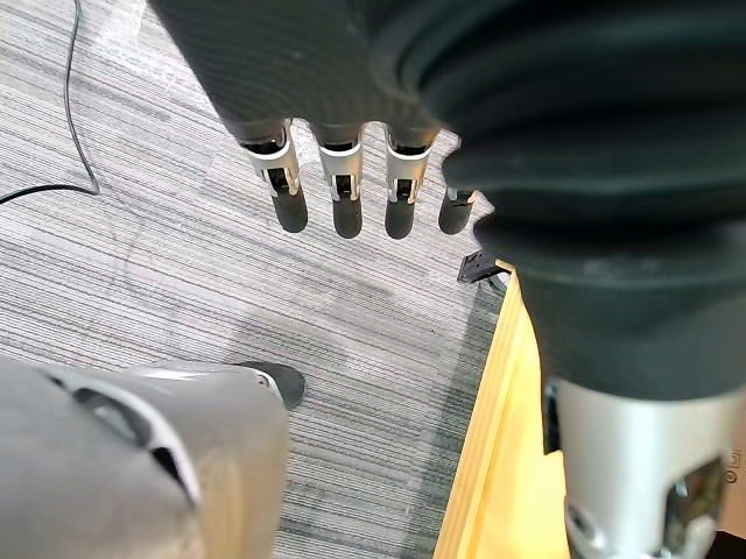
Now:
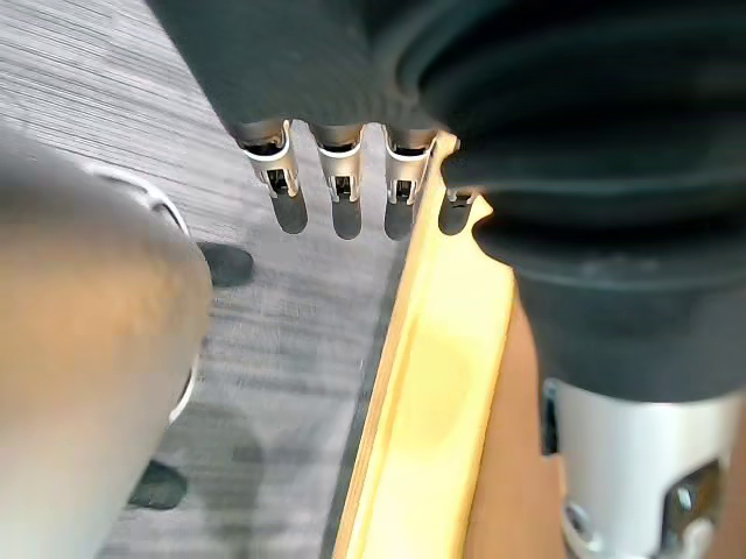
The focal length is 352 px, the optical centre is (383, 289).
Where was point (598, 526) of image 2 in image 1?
on the gripper
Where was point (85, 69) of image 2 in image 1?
[172, 201]
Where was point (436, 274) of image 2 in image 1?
[511, 437]
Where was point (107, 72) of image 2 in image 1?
[192, 205]
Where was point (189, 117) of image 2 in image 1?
[259, 246]
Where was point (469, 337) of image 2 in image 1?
[550, 520]
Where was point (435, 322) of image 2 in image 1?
[510, 498]
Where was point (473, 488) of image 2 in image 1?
out of view
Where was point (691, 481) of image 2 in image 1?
on the gripper
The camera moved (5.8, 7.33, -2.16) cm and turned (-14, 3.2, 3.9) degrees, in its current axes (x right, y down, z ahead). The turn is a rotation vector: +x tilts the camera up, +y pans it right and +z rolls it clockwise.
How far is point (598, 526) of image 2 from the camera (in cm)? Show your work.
Same point in image 1: it moves with the camera, so can't triangulate
Estimated depth ≈ 6.1 cm
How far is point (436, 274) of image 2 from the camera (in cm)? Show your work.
Same point in image 1: (511, 437)
Lens distortion: small
Corrected for the turn = (511, 437) rotated by (14, -3.2, -3.9) degrees = (488, 334)
Disparity in y = 334 - 274 = 60 px
Pixels from centre = 334 - 289 = 45 px
Depth = (focal length * move down - pixels from centre * move ahead) / disparity = (352 * 7.33 - 45 * (-2.16)) / 60 = (2580.16 - (-97.2)) / 60 = 2677.36 / 60 = 44.6 cm
